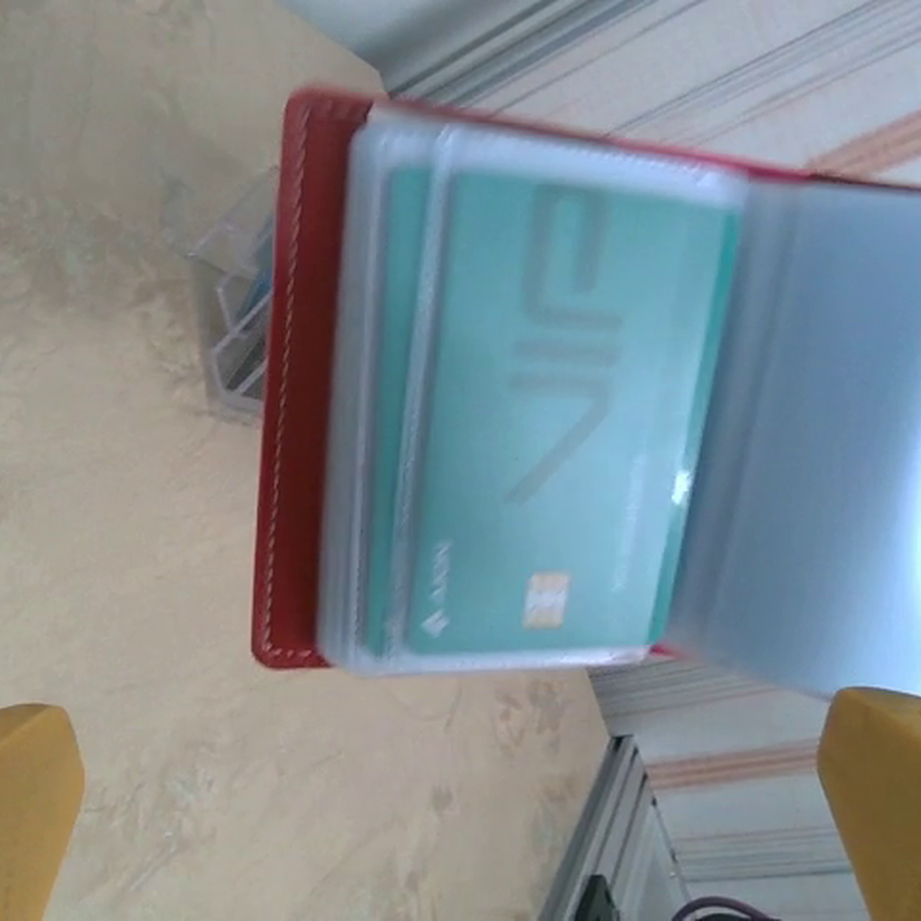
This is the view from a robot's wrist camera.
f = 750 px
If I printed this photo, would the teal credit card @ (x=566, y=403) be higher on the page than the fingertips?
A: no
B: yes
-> B
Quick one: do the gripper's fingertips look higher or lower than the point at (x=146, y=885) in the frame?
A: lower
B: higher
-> B
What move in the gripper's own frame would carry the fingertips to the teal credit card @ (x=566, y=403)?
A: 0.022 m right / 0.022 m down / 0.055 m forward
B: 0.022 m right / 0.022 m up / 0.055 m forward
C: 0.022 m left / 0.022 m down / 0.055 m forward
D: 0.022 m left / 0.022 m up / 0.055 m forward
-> B
